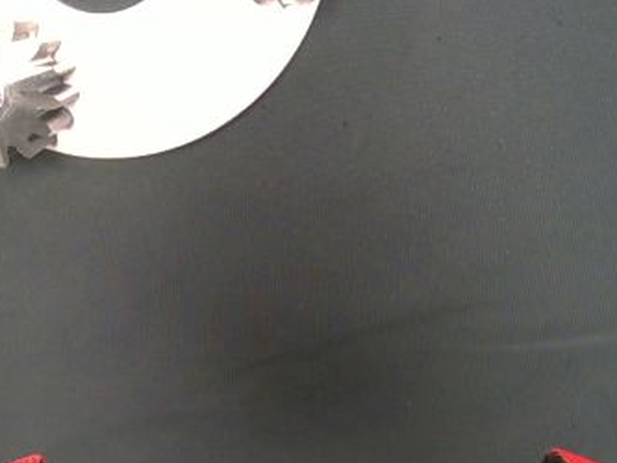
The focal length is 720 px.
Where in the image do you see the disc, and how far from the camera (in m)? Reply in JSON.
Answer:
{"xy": [169, 82], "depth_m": 0.218}

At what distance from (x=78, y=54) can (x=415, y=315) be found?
14.1 centimetres

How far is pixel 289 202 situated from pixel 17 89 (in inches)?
3.65

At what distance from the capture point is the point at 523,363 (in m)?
0.264

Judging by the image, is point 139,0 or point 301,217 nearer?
point 139,0

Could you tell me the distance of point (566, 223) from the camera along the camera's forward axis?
24.9cm

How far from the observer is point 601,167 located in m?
0.244

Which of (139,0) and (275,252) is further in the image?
(275,252)

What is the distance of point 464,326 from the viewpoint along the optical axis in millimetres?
258

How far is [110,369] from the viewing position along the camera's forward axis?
0.829 feet

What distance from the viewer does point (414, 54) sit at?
0.229m

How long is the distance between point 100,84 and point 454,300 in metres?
0.138

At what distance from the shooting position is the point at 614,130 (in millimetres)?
240

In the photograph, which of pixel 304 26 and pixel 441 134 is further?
pixel 441 134

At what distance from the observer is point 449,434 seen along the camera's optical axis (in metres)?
0.270

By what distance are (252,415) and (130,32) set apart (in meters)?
0.141

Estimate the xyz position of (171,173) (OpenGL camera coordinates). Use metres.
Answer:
(-0.045, 0.019, -0.234)

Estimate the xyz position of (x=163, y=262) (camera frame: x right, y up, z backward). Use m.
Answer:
(-0.050, -0.010, -0.243)
